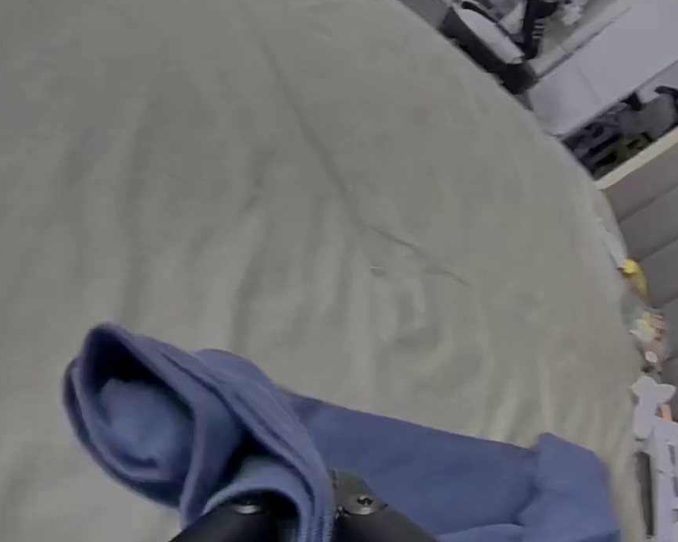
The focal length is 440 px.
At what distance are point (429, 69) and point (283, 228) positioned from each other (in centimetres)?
58.4

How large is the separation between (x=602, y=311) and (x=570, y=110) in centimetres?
259.9

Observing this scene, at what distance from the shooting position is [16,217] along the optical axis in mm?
216

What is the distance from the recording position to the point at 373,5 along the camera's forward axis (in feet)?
2.579

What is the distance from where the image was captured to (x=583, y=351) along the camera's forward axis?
0.650m

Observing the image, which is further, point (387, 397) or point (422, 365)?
point (422, 365)

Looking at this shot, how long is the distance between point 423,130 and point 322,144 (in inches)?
9.26

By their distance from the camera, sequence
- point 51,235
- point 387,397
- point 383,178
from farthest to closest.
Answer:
1. point 383,178
2. point 387,397
3. point 51,235

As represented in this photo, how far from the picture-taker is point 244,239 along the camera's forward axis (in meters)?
0.320

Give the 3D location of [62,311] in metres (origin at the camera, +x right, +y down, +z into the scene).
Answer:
(-0.153, 0.022, 0.214)

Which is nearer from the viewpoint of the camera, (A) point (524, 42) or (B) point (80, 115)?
(B) point (80, 115)

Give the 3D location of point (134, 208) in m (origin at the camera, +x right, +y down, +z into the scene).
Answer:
(-0.134, -0.042, 0.272)

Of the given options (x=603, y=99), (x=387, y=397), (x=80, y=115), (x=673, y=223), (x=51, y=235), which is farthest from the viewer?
(x=603, y=99)

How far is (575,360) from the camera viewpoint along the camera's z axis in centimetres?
61.8

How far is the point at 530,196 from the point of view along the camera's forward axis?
0.792 metres

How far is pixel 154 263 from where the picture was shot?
264mm

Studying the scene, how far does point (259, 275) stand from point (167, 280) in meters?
0.070

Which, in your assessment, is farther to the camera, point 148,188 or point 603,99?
point 603,99

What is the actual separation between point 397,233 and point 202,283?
227 millimetres

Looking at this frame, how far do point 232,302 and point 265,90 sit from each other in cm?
24.1

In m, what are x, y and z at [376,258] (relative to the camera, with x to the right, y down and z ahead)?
(0.034, -0.012, 0.407)

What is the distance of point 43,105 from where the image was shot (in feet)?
0.841

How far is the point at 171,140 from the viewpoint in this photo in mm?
316
